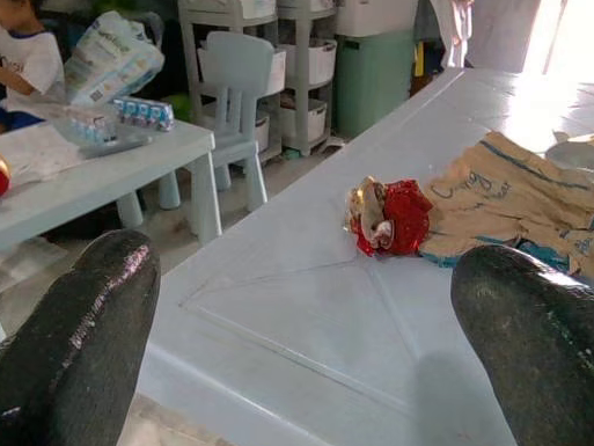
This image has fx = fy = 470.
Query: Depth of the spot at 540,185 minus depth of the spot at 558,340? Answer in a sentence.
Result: The depth gap between the spot at 558,340 and the farther spot at 540,185 is 24.0 centimetres.
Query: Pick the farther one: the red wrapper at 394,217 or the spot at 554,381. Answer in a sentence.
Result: Of the red wrapper at 394,217 and the spot at 554,381, the one with the larger depth is the red wrapper at 394,217.
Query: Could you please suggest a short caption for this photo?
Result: Gripper above a cluttered white table
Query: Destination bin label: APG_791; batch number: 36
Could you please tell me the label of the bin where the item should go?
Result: The item should go to the bin labelled APG_791.
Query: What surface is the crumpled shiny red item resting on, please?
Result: A white tabletop
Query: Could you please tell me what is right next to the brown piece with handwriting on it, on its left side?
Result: A crumpled shiny red and gold wrapper
